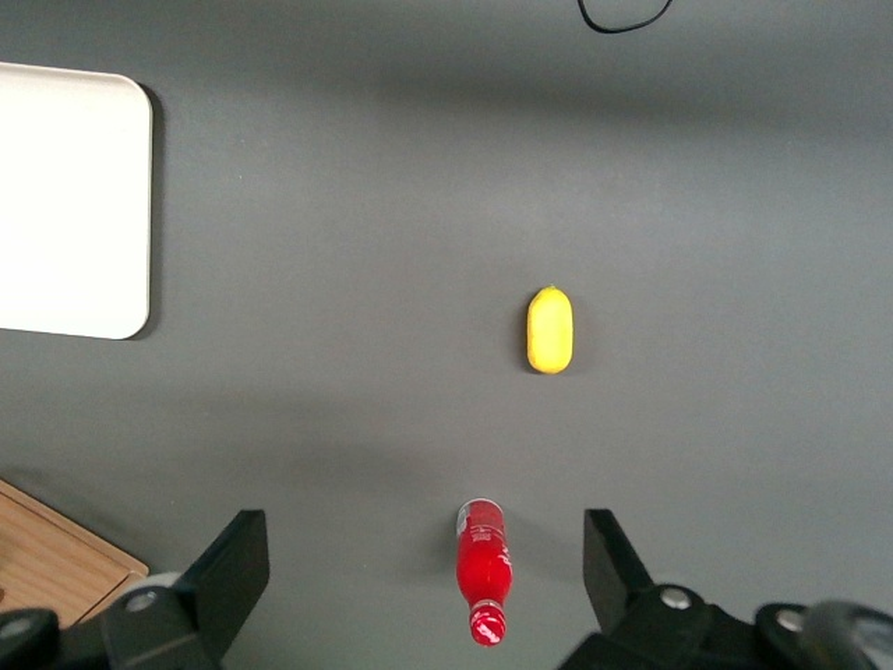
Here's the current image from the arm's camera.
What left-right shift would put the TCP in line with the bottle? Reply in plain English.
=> About 0.034 m right, I think.
